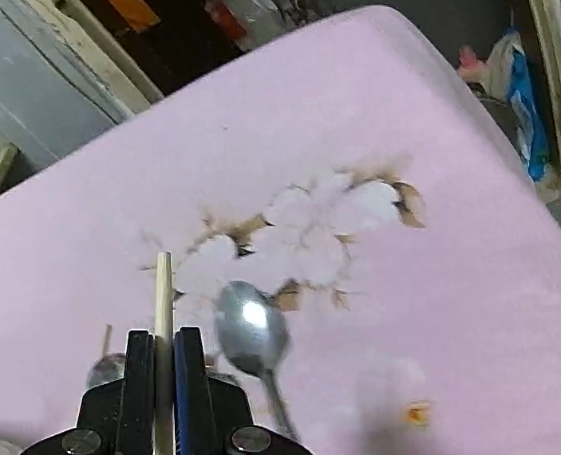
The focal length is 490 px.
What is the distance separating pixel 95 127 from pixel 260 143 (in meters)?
0.496

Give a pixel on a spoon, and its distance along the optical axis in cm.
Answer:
(254, 320), 25.1 cm

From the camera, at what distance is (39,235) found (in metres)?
0.432

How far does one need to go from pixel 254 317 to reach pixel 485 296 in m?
0.117

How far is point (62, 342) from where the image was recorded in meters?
0.345

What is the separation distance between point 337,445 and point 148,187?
0.285 meters

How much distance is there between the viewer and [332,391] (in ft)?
0.721

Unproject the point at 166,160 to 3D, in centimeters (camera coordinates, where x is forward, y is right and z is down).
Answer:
(41.7, -9.8, -5.9)

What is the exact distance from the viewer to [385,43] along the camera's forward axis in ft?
1.175

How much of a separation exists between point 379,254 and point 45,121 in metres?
0.680

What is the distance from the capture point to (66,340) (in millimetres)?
344

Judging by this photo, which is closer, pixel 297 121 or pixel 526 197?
pixel 526 197

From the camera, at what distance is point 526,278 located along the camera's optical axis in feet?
0.681

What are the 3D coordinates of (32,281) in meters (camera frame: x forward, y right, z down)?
(0.407, -0.225, 0.051)

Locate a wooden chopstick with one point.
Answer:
(163, 448)

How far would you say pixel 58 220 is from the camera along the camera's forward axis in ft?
1.419

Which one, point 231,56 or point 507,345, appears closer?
point 507,345

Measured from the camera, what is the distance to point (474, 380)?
19.0 cm

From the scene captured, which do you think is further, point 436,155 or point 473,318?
point 436,155
